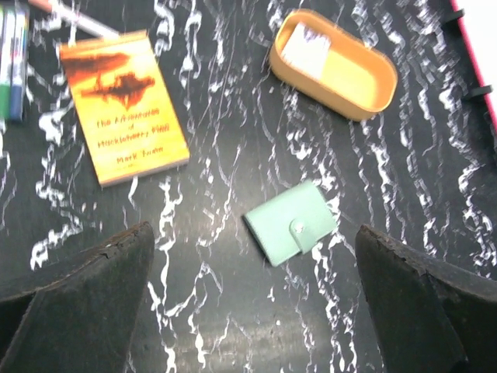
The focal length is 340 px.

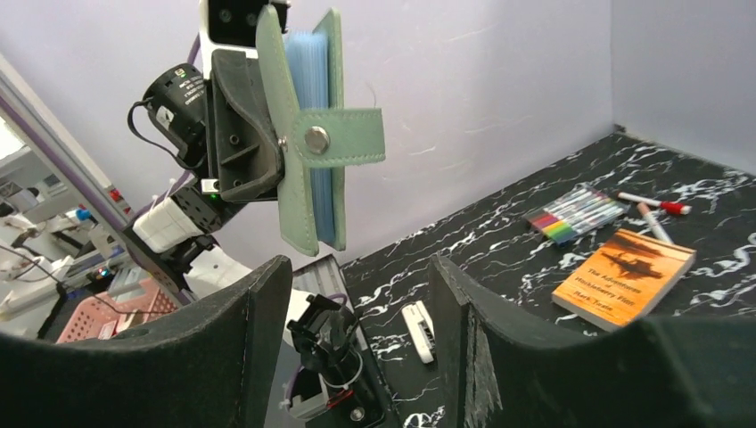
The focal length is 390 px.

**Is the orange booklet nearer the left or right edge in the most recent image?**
right

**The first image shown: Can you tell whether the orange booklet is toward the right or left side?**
left

